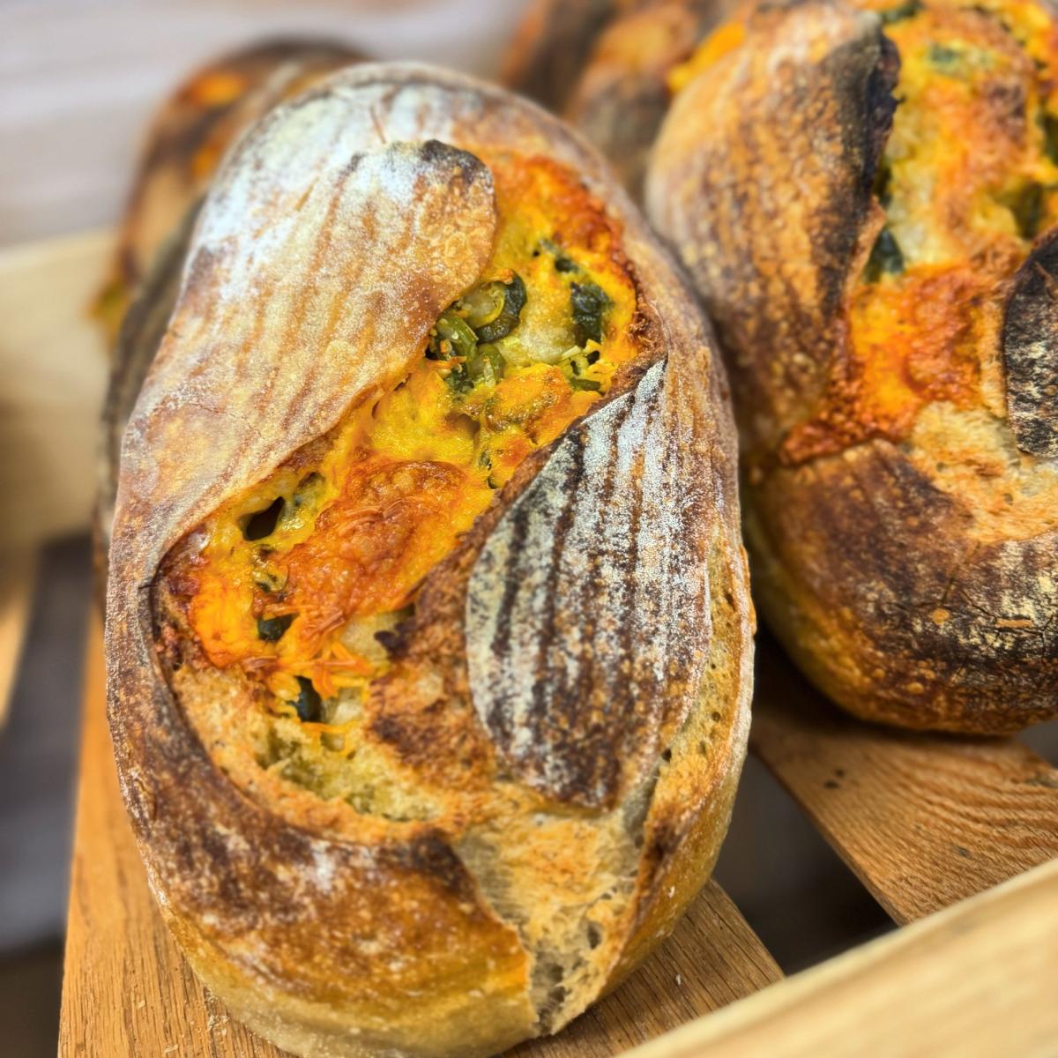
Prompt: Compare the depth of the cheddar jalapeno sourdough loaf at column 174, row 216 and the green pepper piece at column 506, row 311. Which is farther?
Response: The cheddar jalapeno sourdough loaf, I'd say.

